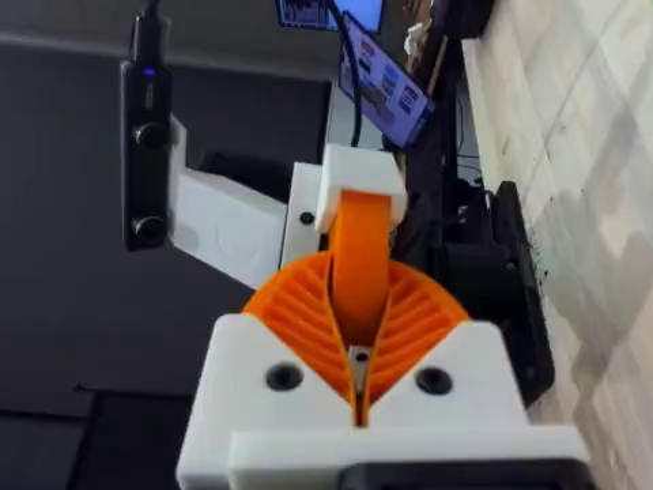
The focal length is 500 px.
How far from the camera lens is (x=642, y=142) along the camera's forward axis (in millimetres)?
276

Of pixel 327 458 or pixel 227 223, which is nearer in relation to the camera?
pixel 327 458

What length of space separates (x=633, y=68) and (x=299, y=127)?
9.292 ft

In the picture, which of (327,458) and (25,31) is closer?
(327,458)

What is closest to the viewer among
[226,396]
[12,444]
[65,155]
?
[226,396]

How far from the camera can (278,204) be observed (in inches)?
11.98

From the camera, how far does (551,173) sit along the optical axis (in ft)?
1.270

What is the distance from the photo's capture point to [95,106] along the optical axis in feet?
9.845

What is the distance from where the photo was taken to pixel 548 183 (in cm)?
39.1

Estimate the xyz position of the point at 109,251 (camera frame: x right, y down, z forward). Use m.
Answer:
(-1.080, 0.030, 2.517)

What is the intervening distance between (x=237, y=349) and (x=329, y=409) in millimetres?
34

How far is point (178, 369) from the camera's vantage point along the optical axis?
2.222 metres

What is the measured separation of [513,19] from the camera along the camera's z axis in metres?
0.512

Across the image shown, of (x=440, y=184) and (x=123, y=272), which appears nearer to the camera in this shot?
(x=440, y=184)

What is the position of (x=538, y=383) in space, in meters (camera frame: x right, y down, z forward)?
(0.153, 0.100, 0.357)

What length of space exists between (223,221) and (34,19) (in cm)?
350.0

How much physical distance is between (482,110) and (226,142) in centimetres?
250.0

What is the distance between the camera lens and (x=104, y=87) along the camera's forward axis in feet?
10.114

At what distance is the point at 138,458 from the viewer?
1.710 meters

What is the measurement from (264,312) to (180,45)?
3349mm

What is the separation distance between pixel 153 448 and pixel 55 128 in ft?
6.694

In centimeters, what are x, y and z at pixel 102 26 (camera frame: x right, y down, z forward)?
(-135.8, -132.9, 304.5)

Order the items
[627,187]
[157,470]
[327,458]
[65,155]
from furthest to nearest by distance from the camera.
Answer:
1. [65,155]
2. [157,470]
3. [627,187]
4. [327,458]
